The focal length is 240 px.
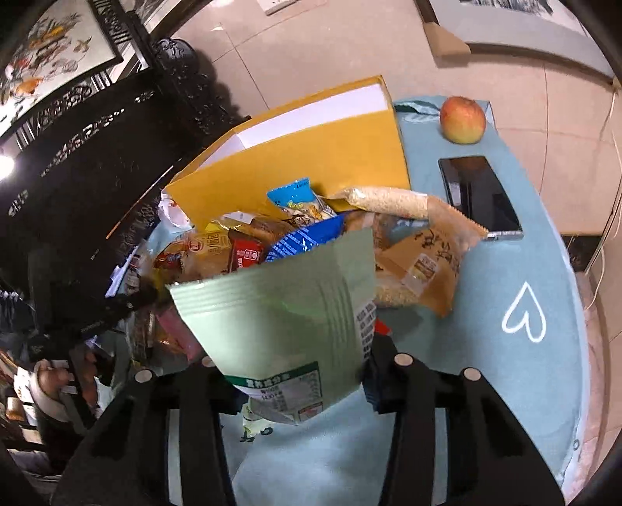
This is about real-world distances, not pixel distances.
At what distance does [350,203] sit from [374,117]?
8.2 centimetres

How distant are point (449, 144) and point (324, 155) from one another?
0.24 metres

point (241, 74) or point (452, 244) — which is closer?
point (452, 244)

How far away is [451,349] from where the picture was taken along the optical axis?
13.8cm

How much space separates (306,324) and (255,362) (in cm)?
1.9

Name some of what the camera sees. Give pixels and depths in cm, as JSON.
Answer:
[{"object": "pale green pouch", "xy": [280, 311], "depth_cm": 6.2}, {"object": "black phone", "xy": [480, 197], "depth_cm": 20.3}, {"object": "apple", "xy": [463, 119], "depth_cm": 25.2}, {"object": "box", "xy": [311, 164], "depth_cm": 22.5}]

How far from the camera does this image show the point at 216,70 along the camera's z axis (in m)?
0.52

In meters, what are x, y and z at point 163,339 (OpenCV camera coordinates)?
(-0.167, 0.098, 0.226)

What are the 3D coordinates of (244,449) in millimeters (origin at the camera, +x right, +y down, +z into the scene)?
(-51, 156, 139)

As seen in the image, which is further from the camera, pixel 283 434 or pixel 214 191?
pixel 214 191

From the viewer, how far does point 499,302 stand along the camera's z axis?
0.454ft

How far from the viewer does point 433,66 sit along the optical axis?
37.1 cm

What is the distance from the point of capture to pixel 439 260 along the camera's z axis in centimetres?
15.4

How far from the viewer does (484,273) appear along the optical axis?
0.524ft

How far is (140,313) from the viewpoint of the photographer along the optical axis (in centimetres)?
22.2

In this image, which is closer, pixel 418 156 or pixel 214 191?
pixel 214 191

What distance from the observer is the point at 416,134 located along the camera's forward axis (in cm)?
36.6

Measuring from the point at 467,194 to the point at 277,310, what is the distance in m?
0.25
